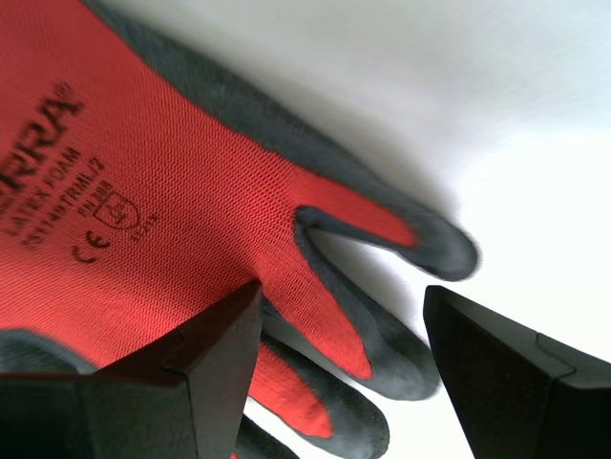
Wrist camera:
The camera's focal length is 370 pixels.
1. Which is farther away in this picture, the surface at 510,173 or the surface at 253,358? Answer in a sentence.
The more distant is the surface at 510,173.
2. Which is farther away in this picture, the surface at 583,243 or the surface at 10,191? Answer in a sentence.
The more distant is the surface at 583,243.
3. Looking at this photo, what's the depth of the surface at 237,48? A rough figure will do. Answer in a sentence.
It's roughly 9 centimetres from the lens.
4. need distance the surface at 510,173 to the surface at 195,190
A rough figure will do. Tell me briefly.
Straight line: 10 centimetres.
